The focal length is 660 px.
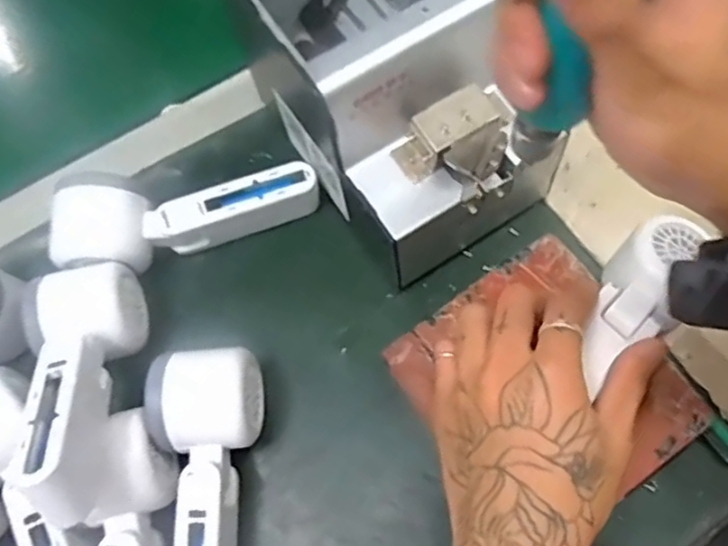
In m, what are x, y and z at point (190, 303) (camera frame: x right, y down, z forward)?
(-0.112, 0.021, 0.447)

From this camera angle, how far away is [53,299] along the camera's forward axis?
404 mm

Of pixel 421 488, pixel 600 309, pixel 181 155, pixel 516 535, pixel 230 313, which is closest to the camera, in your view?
pixel 516 535

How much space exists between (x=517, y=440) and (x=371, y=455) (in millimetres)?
132

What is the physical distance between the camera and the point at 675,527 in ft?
1.178

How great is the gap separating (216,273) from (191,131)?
4.58 inches

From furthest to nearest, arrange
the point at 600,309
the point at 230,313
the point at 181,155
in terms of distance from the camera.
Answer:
1. the point at 181,155
2. the point at 230,313
3. the point at 600,309

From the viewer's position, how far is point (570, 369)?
11.57 inches

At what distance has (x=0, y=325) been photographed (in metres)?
0.407

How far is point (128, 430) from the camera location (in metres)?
0.373

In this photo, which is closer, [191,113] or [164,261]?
[164,261]

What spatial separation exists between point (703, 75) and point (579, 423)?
0.151 meters

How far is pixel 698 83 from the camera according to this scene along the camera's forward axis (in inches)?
8.94

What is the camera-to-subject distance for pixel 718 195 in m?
0.254

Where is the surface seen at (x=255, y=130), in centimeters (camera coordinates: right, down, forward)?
(-7.6, -10.2, 49.2)

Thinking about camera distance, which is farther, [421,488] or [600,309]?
[421,488]

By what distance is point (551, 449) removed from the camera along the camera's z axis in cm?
28.2

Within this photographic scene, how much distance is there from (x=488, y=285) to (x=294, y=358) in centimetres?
13.1

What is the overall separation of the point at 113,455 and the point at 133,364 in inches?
3.04

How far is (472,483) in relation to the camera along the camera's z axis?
30.0 centimetres

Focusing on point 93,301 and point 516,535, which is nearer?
point 516,535

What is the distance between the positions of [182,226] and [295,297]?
0.081 m

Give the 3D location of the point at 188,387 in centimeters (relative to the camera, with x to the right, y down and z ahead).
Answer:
(-9.7, 6.5, 37.7)
